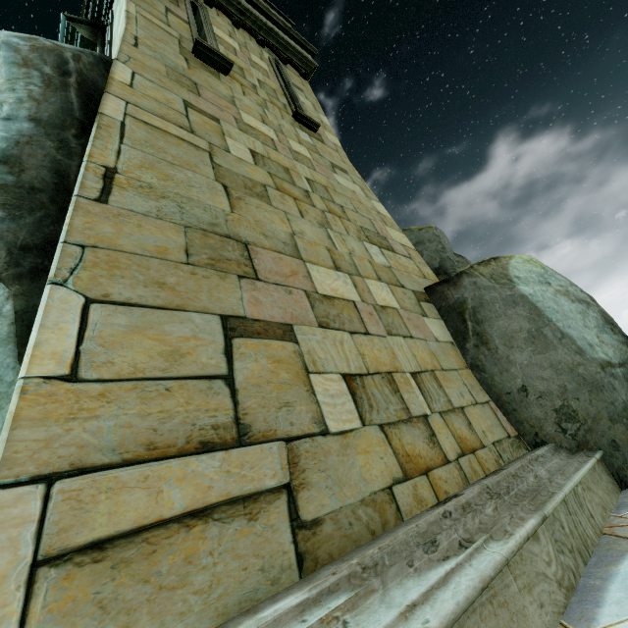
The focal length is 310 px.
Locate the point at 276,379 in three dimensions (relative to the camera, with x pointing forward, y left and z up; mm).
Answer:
(1568, 189, -326)

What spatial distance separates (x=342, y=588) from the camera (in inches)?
40.1

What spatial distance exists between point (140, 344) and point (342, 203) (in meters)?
3.20

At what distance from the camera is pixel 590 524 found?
1.96m

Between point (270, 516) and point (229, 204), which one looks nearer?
point (270, 516)

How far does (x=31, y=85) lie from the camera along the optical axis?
78.5 inches

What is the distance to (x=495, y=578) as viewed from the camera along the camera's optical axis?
117 cm

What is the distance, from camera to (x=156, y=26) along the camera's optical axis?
12.3 ft

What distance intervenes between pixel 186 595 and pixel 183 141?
2.78 meters

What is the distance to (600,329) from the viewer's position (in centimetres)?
343

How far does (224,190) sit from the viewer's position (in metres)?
2.40

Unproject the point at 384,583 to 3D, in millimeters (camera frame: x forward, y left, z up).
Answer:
(1064, -238, -913)

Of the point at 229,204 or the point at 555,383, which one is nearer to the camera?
the point at 229,204

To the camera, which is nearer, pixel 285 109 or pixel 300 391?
pixel 300 391

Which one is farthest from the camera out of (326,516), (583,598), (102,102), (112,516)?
(102,102)

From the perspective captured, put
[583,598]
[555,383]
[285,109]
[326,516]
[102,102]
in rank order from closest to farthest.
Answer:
1. [326,516]
2. [583,598]
3. [102,102]
4. [555,383]
5. [285,109]

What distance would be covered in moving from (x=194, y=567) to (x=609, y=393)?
3890 mm

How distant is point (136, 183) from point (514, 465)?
10.0 ft

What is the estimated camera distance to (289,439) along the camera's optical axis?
55.3 inches

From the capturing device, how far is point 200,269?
1.73 metres

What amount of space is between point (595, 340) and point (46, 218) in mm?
4739

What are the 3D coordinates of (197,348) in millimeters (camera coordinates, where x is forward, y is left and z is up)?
(1410, 522, -156)

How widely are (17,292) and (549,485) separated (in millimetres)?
3065
